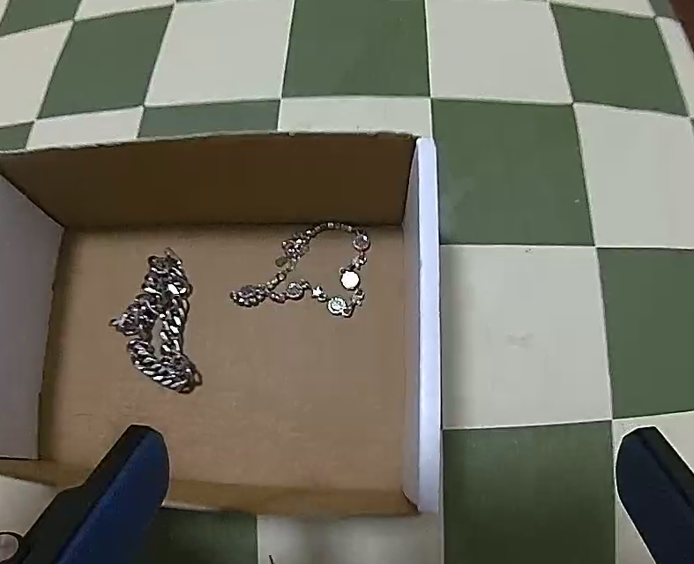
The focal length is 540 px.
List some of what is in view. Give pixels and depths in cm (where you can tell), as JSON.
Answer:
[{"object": "green-and-white checkered table", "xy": [361, 30], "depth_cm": 27.9}, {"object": "heavy silver chain", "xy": [158, 321]}, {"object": "thin silver bracelet", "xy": [308, 268]}, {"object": "open cardboard box", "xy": [422, 312], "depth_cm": 15.8}]

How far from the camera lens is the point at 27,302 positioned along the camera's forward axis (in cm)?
21.9

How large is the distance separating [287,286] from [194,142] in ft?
0.26

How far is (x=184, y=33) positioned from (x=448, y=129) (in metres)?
0.17

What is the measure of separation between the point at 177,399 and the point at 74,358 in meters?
0.06

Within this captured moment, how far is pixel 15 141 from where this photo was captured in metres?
0.27

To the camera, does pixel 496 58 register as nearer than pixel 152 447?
No

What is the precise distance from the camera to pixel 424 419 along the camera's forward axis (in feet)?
0.49

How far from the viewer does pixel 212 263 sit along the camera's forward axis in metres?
0.24

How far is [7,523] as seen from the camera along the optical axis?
8.25 inches

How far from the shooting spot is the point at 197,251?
243mm

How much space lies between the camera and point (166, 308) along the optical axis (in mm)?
234

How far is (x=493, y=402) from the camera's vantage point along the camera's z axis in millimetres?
219

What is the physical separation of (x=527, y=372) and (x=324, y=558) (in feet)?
0.38

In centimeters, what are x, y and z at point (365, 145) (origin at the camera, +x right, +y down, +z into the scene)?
(0.6, -4.7, 18.3)

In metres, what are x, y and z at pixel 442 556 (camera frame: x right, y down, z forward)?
(0.037, 0.113, 0.201)

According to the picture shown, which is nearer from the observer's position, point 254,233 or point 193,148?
point 193,148

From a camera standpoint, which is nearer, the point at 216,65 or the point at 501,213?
the point at 501,213
